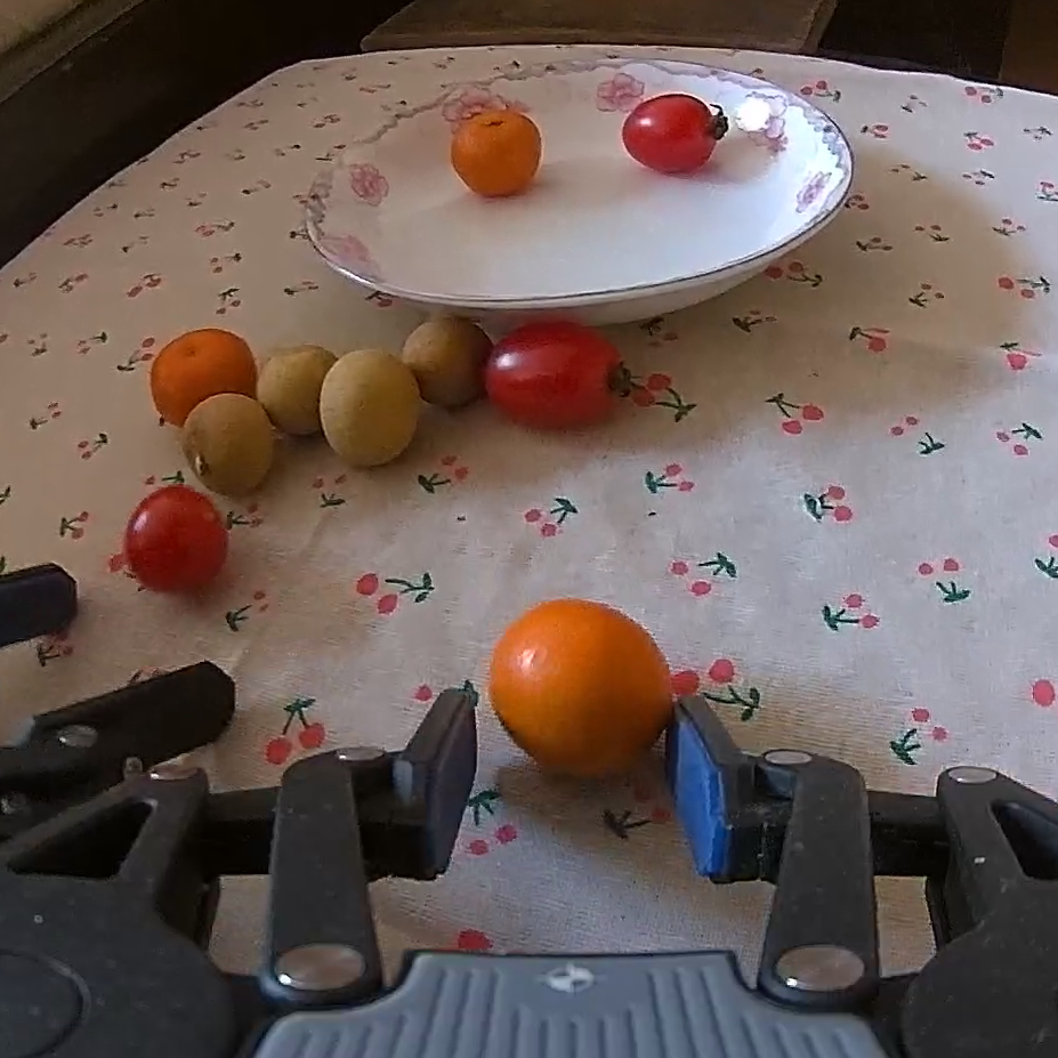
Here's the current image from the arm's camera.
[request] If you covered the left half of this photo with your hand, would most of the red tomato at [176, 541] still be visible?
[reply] no
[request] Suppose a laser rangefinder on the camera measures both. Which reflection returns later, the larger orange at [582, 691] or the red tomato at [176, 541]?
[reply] the red tomato
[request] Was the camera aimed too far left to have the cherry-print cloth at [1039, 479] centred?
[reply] yes
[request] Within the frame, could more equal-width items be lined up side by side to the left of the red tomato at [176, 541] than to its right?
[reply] no
